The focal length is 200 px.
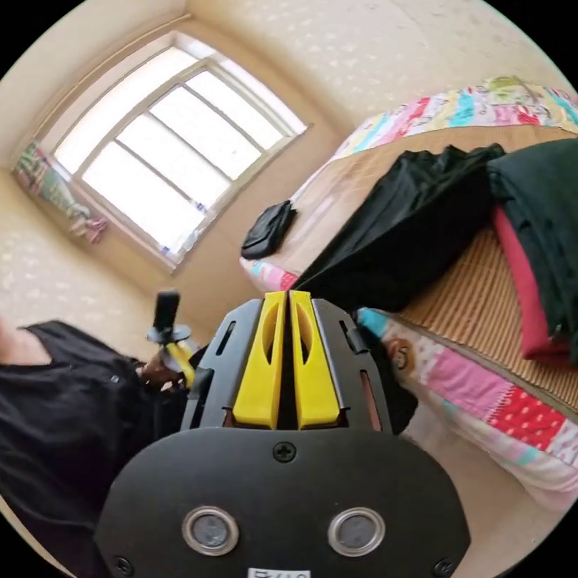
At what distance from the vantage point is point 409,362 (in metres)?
0.26

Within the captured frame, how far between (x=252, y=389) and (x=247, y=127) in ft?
6.96

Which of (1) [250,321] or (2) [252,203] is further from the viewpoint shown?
(2) [252,203]

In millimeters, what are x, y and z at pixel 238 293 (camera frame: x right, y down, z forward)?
(-416, 36, 1615)

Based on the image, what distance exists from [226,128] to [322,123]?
885 mm

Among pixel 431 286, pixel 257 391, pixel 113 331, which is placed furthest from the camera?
pixel 113 331

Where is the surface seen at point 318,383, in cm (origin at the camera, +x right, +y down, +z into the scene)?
(1.1, 3.4, 6.7)

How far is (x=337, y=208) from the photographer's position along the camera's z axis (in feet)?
2.26

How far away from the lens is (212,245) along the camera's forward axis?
1.46 m

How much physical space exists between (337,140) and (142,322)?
2.18 meters

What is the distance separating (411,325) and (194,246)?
4.945 ft

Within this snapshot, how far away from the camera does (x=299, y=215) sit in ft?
3.04

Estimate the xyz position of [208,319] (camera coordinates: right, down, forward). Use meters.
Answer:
(-0.681, 0.250, 1.578)

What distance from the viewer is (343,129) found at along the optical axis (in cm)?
152.1

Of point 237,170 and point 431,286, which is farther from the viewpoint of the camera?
point 237,170

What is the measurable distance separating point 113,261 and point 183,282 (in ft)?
1.94

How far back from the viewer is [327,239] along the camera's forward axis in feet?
1.96

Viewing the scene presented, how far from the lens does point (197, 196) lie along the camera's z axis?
4.760 feet

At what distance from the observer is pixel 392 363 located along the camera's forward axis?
287 mm

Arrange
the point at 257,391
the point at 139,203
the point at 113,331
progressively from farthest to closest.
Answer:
the point at 139,203, the point at 113,331, the point at 257,391

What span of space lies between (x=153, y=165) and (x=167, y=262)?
863 mm

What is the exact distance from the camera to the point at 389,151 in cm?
66.4

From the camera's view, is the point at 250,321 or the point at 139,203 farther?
the point at 139,203
